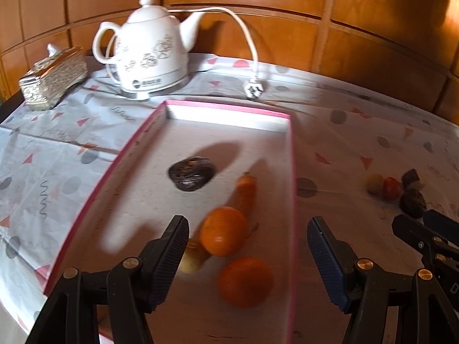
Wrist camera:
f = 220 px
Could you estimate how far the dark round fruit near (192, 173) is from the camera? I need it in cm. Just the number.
20.5
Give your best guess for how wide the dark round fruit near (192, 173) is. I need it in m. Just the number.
0.044
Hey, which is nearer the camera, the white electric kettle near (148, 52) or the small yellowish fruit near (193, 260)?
small yellowish fruit
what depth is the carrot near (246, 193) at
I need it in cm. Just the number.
21.2
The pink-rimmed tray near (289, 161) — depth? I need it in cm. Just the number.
24.3
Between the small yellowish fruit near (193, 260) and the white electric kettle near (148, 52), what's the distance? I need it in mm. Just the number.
339
